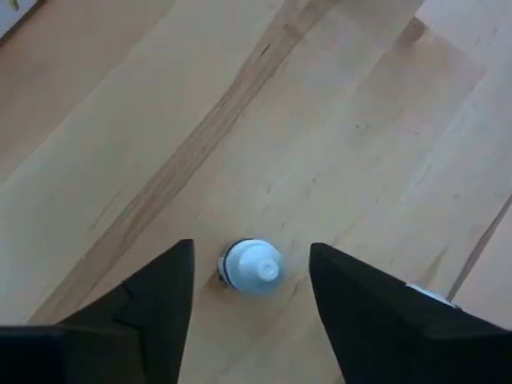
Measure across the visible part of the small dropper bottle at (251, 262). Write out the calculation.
True span: about 1.6 cm
Opposite edges: (251, 239), (251, 294)
Apparent span = 294 - 239 = 55 px
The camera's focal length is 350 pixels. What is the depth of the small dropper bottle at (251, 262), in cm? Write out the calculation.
Distance = focal length * true span / apparent span = 350 * 1.6 / 55 = 10.2 cm
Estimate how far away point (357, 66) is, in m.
0.158
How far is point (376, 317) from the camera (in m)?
0.069
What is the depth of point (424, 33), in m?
0.164
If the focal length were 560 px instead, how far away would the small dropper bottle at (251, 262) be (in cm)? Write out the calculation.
Distance = focal length * true span / apparent span = 560 * 1.6 / 55 = 16.3 cm
